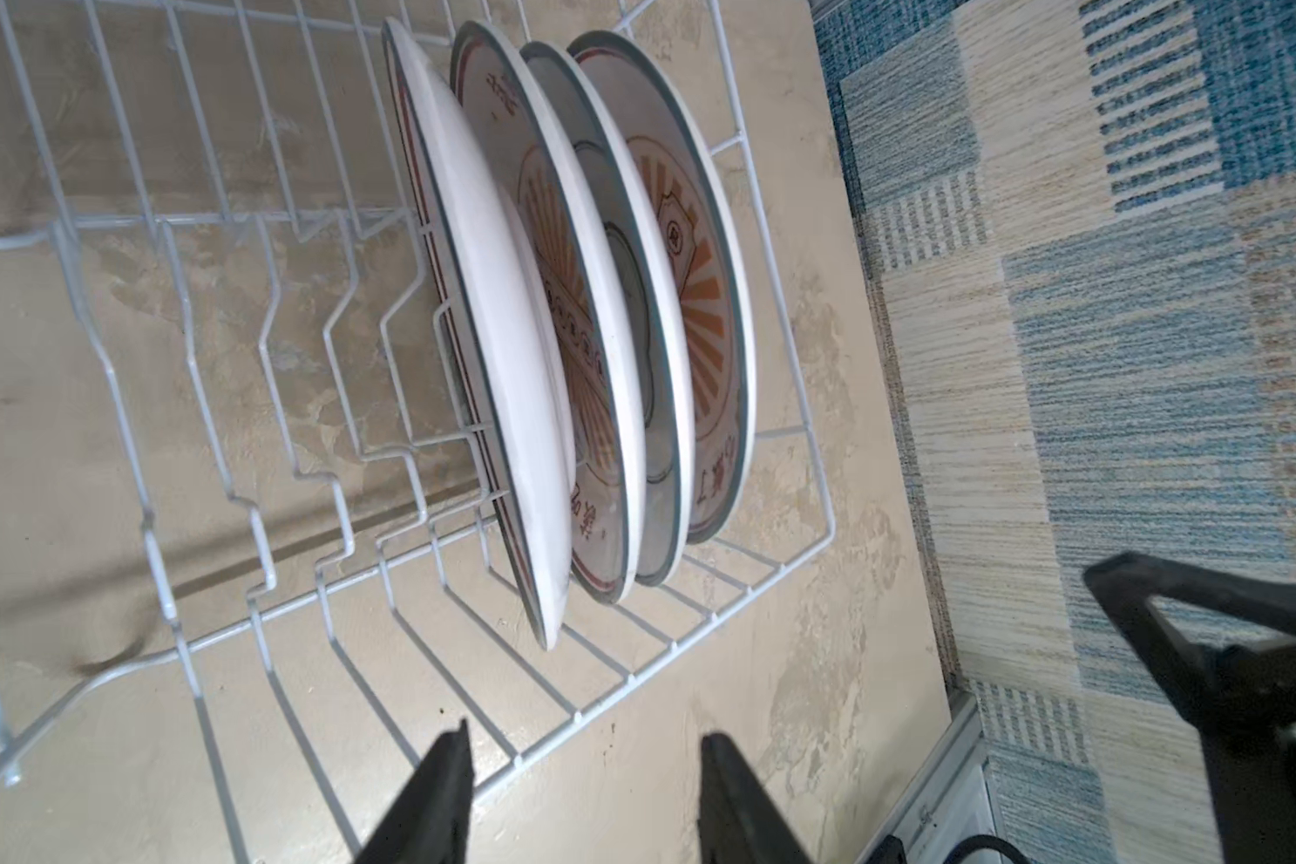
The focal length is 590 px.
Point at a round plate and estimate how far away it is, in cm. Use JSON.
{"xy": [649, 114], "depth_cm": 17.9}
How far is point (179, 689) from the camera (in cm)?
22.9
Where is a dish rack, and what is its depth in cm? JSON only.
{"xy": [435, 525], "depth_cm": 29.8}
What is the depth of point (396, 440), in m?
0.29
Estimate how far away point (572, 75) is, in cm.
16.2
